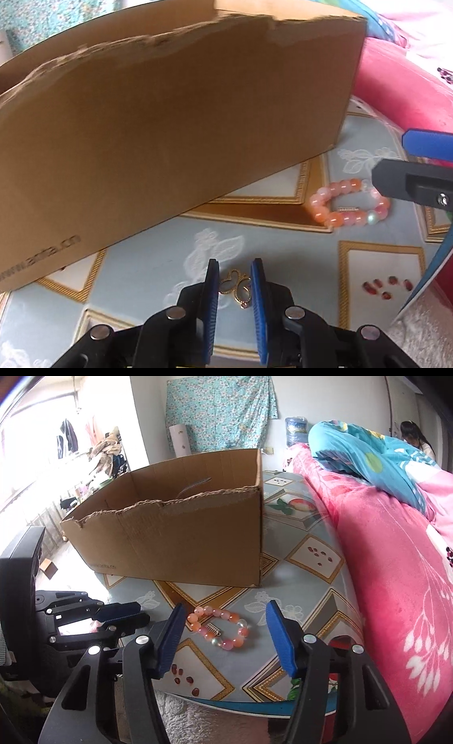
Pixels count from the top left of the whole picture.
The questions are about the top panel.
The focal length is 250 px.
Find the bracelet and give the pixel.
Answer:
[332,219]

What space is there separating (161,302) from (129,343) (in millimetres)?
53

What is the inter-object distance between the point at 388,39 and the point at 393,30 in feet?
0.101

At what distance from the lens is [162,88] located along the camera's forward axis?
93 mm

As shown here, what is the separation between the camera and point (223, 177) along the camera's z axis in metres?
0.150

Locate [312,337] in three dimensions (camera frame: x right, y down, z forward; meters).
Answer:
(0.026, 0.046, 0.060)

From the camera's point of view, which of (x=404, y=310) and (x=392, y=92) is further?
(x=392, y=92)

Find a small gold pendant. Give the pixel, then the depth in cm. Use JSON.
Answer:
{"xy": [239, 290], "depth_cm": 12.0}

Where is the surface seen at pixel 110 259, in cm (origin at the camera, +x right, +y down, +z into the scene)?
(-7.1, 4.5, 13.4)

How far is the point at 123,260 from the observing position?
0.438ft

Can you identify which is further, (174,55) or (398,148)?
(398,148)

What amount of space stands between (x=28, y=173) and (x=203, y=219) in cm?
10.5

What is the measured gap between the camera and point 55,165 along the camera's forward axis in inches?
3.47

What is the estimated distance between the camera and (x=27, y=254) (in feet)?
0.346

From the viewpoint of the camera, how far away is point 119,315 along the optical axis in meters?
0.110

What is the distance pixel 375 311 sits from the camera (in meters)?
0.103

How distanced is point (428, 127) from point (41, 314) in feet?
1.318

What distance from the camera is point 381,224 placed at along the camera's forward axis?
0.467ft

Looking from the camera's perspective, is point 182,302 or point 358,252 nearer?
point 182,302

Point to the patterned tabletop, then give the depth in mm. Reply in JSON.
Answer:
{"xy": [375, 273], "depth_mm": 119}
